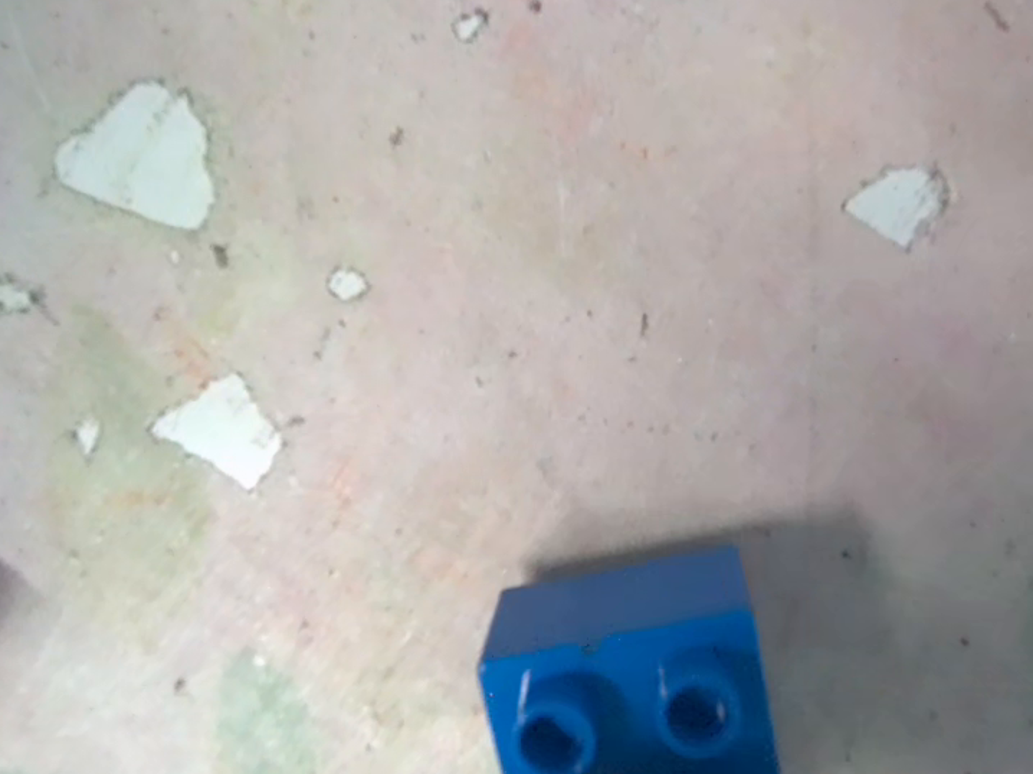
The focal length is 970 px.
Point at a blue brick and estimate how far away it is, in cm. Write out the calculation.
Position in the image: (619, 661)
Opposite edges: (486, 711), (760, 664)
Size in pixels = √((760 − 486)² + (711 − 664)²) = 278 px
Actual size ≈ 3.1 cm
Distance = focal length × actual size ÷ size in pixels = 970 × 3.1 ÷ 278 = 10.8 cm
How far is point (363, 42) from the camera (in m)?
0.130
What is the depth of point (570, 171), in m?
0.131
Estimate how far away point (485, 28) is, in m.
0.130
